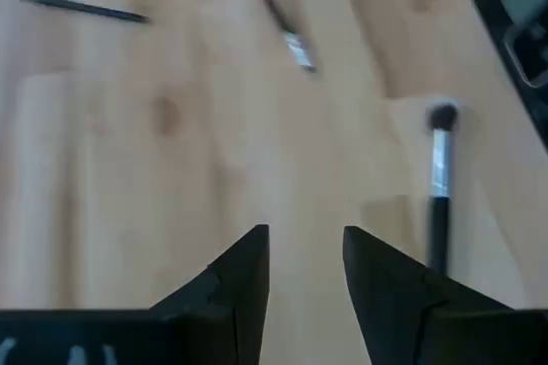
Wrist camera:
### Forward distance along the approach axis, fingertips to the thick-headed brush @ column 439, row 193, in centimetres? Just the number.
10.2

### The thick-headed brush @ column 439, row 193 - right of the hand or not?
Yes.

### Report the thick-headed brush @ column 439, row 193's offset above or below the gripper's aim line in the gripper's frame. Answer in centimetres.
2.2 down

